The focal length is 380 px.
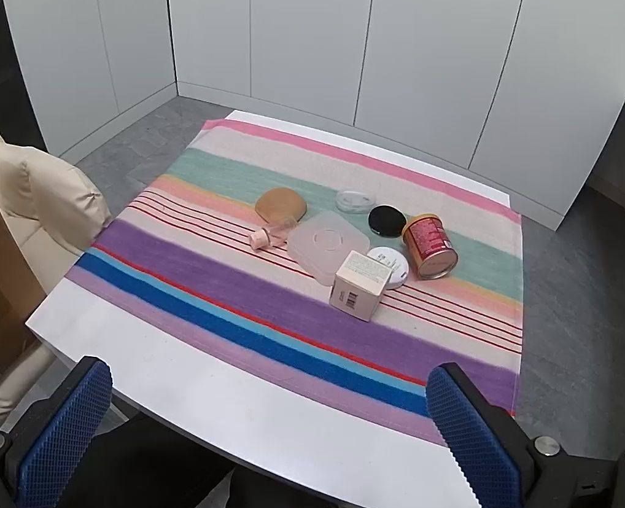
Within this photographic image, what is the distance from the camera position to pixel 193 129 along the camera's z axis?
146.7 centimetres

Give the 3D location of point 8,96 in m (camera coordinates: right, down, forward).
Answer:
(-0.972, -0.527, 0.858)

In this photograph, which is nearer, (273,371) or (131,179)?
(273,371)

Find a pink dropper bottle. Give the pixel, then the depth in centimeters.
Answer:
[272, 237], 48.5 centimeters

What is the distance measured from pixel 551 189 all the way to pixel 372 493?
1.307 meters

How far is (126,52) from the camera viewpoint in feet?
4.118

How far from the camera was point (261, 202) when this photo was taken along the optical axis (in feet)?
1.678

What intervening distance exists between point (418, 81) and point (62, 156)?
1349 mm

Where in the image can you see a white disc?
(393, 261)

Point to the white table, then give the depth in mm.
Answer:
(253, 420), 333 mm

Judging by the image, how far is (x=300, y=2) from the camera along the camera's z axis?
1.138 m

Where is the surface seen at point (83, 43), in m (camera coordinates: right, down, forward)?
(-0.812, -0.782, 1.042)

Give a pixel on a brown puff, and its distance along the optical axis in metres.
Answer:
[280,203], 0.508 metres

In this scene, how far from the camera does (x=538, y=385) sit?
0.866 metres

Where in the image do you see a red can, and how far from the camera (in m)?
(429, 246), 0.438 m

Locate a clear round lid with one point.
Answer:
(355,200)

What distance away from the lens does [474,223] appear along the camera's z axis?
0.550m

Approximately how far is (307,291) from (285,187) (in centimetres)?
18.7

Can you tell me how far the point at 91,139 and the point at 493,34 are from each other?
153.2 centimetres

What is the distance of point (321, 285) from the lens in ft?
1.462

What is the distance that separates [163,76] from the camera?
1.516 meters

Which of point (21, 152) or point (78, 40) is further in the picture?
point (78, 40)

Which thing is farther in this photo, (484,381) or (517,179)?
(517,179)
